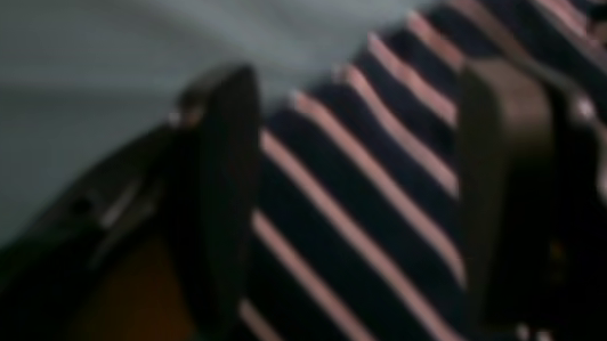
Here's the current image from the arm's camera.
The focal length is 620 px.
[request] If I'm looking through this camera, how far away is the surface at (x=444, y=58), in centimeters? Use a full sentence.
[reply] The surface at (x=444, y=58) is at a depth of 33.1 cm.
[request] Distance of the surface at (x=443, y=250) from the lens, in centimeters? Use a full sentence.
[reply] From where the picture was taken, the surface at (x=443, y=250) is about 28.0 cm away.
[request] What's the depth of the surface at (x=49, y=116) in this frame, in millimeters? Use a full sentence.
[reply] Relative to the camera, the surface at (x=49, y=116) sits at a depth of 309 mm.
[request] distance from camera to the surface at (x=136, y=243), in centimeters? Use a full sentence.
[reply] The range from the camera to the surface at (x=136, y=243) is 8.3 cm.
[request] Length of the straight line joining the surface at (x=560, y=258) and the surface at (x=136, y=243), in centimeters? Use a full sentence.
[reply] The surface at (x=560, y=258) and the surface at (x=136, y=243) sit about 6.0 cm from each other.
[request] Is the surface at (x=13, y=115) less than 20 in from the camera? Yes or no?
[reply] Yes
